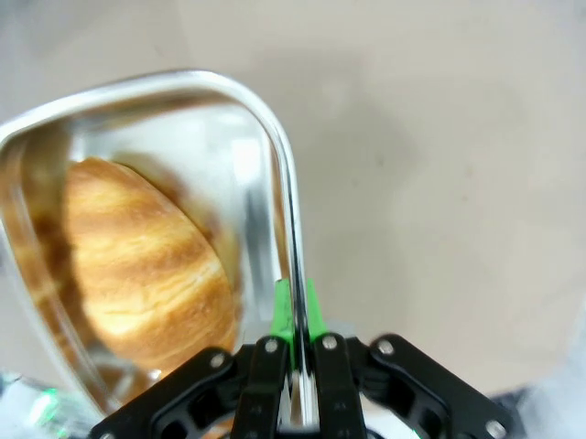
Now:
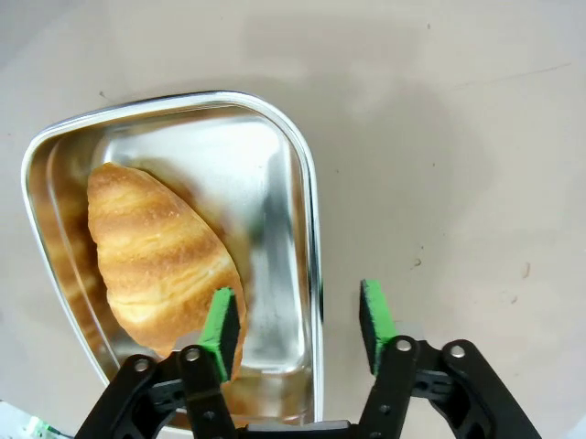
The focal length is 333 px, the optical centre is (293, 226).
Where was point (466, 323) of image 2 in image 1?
[429, 218]
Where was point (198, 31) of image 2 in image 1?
[228, 13]
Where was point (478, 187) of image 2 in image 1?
[417, 107]
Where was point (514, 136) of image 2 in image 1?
[439, 71]
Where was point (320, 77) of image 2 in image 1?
[305, 39]
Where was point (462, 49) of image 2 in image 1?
[396, 18]
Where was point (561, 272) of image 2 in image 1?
[502, 177]
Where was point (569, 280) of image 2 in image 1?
[512, 186]
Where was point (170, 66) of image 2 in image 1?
[209, 34]
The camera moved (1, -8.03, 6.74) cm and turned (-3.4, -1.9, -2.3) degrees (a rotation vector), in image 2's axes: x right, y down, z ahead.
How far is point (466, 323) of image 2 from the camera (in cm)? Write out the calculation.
Match in image 1: (429, 218)
Lens distortion: too large to triangulate
Depth ≈ 19.1 cm
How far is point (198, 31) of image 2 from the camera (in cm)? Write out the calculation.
Match in image 1: (228, 13)
Lens distortion: too large to triangulate
Depth ≈ 13.2 cm
